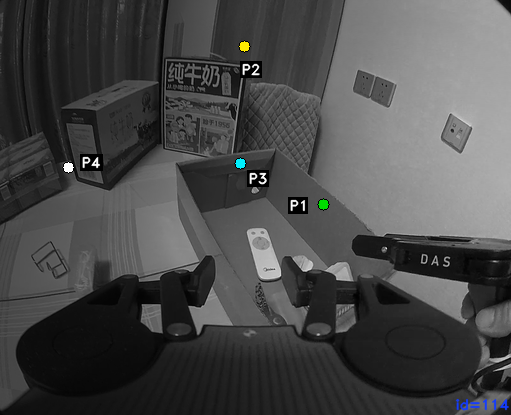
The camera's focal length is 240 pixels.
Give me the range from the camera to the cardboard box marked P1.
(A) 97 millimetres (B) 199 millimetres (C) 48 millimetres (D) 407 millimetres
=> (D) 407 millimetres
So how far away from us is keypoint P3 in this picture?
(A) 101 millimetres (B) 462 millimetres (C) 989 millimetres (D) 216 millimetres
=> (B) 462 millimetres
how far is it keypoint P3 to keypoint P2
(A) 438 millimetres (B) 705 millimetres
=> (A) 438 millimetres
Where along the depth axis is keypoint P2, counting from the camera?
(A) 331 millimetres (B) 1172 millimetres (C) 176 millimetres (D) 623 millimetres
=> (D) 623 millimetres
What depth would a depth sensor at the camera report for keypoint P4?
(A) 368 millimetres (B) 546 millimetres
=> (B) 546 millimetres
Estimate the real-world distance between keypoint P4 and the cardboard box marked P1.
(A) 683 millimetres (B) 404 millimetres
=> (A) 683 millimetres
